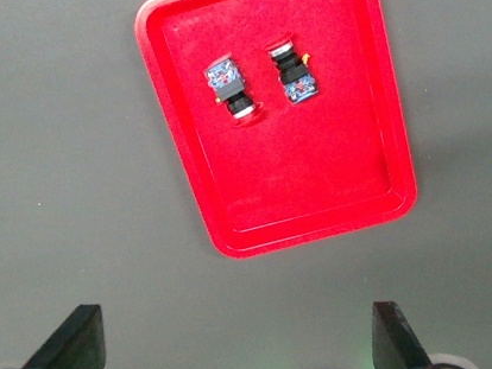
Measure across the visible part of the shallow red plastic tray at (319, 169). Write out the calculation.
Real size ~ 26.4 cm
Edges: (173, 138), (393, 70)
Apparent size = sqrt((393 - 173)**2 + (138 - 70)**2) = 230 px
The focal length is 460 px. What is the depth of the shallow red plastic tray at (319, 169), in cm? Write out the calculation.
Depth = focal length * real size / apparent size = 460 * 26.4 / 230 = 52.8 cm
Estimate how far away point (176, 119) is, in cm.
53.5
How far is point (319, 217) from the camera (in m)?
0.59
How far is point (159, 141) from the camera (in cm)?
56.2
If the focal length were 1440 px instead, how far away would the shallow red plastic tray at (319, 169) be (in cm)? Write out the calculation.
Depth = focal length * real size / apparent size = 1440 * 26.4 / 230 = 165.3 cm
